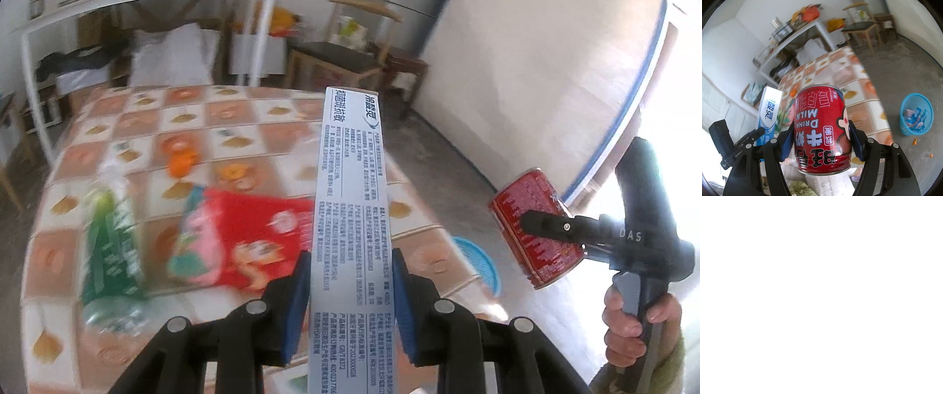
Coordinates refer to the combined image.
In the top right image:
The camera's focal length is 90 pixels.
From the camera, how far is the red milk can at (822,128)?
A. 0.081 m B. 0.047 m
A
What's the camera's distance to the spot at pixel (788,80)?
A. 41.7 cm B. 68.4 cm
B
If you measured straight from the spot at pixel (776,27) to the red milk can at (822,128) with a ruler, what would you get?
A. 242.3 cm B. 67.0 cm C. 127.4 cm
C
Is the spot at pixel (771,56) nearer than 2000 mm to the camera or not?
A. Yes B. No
A
